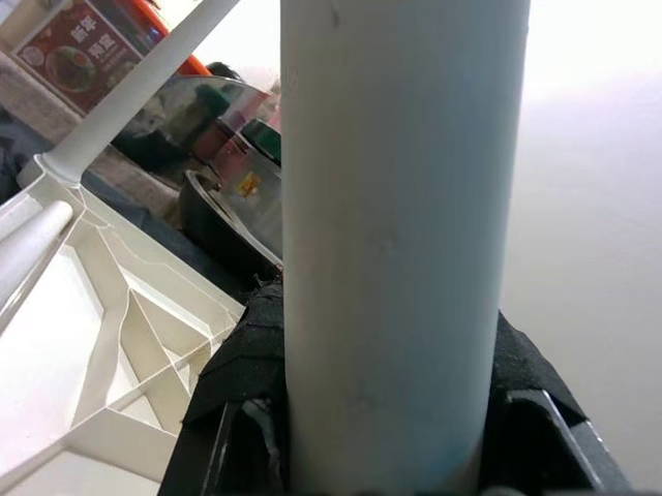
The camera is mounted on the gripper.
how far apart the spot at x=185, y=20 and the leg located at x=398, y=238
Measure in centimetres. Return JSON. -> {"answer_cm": 60.5}
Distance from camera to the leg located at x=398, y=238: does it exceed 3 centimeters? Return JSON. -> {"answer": true}
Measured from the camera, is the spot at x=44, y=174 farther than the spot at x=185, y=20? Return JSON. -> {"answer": false}
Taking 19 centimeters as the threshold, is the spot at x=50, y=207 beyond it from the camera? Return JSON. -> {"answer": true}
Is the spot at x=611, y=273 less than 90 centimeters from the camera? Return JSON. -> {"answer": true}
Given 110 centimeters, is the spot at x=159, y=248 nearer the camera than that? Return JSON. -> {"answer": true}
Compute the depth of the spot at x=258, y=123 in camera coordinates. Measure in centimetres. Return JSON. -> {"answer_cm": 89.3}
